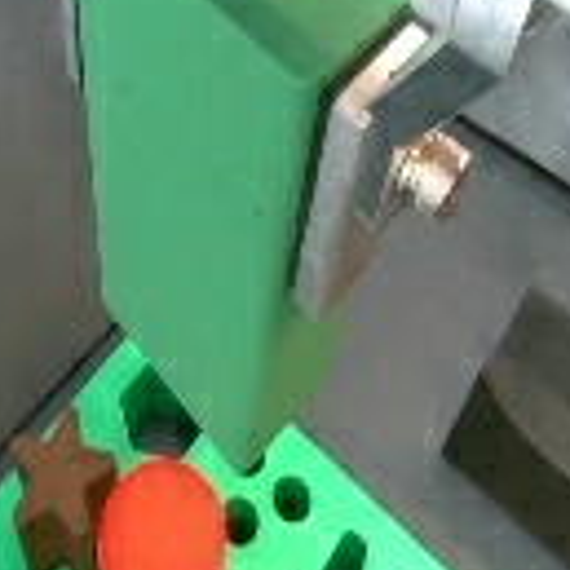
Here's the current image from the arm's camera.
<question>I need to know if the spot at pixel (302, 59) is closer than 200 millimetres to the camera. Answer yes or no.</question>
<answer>Yes</answer>
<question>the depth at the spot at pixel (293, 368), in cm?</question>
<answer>Roughly 17.9 centimetres.</answer>
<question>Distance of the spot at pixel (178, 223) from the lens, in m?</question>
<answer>It's roughly 0.157 metres from the lens.</answer>
